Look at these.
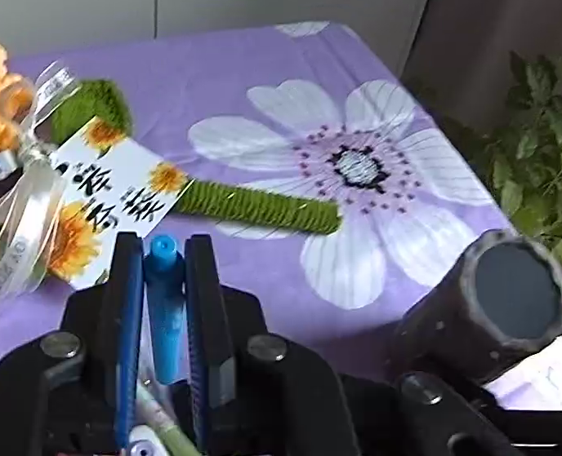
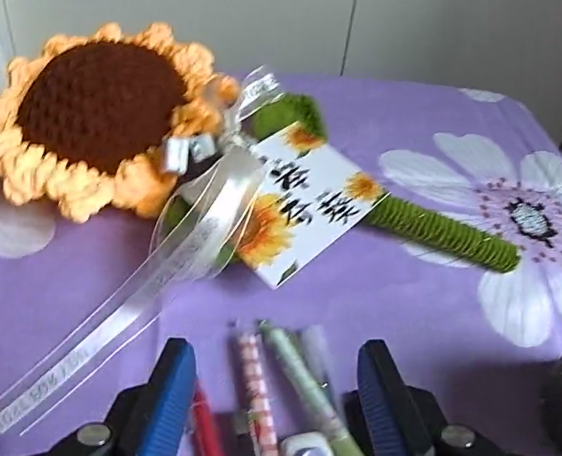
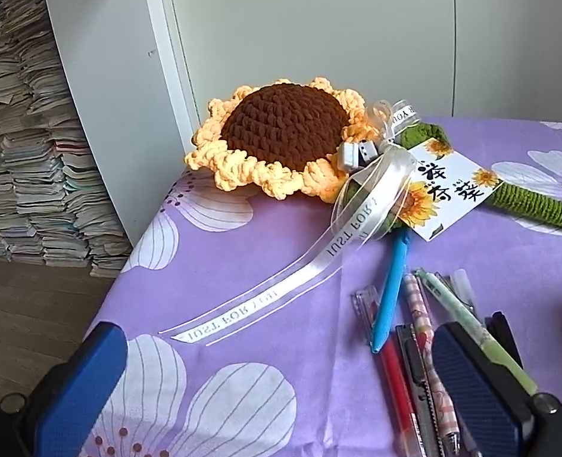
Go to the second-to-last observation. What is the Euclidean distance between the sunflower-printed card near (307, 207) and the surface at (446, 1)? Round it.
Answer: 0.52 m
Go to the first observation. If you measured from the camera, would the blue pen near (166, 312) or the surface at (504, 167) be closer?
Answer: the blue pen near (166, 312)
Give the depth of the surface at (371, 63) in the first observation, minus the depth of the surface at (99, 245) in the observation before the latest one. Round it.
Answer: 0.23 m
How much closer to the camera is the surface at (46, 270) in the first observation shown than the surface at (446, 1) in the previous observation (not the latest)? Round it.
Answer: 0.31 m
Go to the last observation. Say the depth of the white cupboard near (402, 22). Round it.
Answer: 0.55 m
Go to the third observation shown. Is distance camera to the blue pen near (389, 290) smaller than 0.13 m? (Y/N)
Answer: N
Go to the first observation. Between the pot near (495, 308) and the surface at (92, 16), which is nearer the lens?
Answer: the pot near (495, 308)
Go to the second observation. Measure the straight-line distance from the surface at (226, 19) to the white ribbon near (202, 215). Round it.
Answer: 0.46 m
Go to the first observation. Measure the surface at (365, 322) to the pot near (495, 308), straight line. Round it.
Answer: 0.11 m
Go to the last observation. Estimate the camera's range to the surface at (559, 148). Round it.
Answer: 0.37 m
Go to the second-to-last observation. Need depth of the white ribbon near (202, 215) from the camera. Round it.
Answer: 0.24 m
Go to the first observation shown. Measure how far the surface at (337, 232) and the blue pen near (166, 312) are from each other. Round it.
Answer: 0.25 m
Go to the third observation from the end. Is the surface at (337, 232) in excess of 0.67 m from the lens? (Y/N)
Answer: N
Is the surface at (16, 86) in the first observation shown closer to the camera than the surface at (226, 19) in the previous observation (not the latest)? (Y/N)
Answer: Y
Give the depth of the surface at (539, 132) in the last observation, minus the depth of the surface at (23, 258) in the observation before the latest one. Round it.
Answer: 0.14 m
